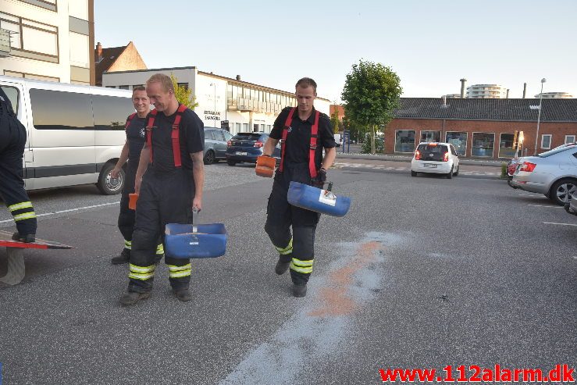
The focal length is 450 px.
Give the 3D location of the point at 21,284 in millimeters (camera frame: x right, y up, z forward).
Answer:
(-2458, -848, 4152)

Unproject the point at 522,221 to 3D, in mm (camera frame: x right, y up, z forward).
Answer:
(4368, -539, 8414)

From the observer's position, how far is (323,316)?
3.69 meters

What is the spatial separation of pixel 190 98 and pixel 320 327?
4328 centimetres

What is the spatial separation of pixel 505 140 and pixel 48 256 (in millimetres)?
45023

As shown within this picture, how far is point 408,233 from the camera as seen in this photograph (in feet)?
23.1

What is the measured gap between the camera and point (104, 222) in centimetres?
696

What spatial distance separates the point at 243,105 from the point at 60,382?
5071 cm

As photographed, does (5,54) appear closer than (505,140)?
Yes

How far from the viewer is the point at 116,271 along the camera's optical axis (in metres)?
4.62

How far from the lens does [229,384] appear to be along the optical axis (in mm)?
2646

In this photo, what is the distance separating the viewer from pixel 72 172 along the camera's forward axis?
28.6 ft

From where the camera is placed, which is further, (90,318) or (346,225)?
(346,225)

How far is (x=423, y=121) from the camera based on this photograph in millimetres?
45625

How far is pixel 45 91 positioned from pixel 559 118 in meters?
46.3

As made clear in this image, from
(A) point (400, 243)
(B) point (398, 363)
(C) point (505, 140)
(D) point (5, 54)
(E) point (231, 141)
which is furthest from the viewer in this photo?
(C) point (505, 140)

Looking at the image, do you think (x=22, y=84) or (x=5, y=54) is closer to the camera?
(x=22, y=84)

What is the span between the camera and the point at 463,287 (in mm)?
4465

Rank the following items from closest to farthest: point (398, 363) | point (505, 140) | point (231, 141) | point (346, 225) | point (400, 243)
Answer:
point (398, 363)
point (400, 243)
point (346, 225)
point (231, 141)
point (505, 140)

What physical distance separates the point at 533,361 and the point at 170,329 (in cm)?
252

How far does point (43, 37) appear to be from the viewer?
27109 mm

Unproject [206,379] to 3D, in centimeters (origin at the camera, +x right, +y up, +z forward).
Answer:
(-49, -111, 270)

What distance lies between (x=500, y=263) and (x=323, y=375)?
3.50 metres
